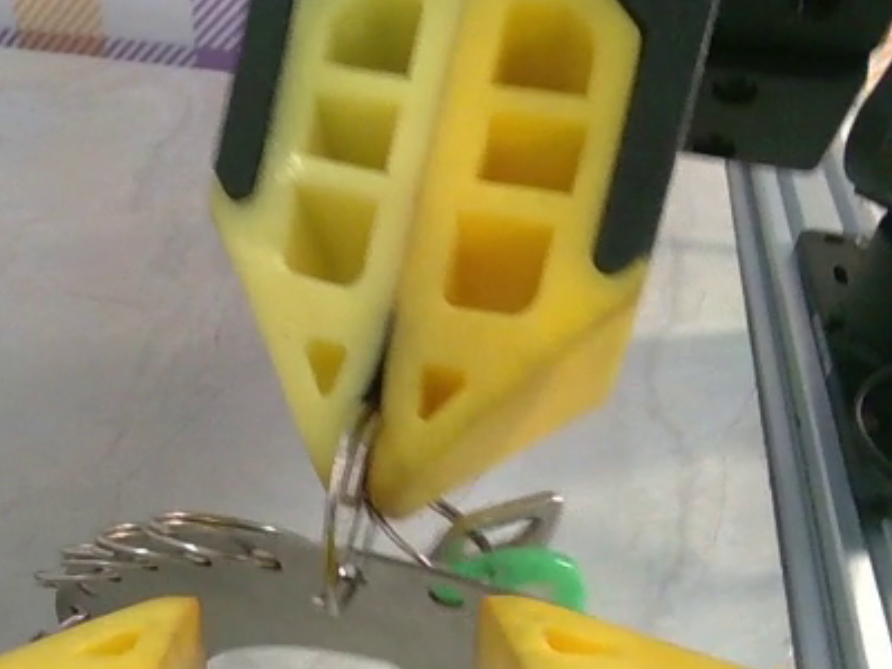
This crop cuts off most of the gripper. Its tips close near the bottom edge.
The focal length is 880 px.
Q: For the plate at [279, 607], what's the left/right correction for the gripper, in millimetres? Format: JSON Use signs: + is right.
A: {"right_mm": -7}
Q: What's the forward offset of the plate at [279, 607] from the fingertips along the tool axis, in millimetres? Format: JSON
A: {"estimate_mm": 13}
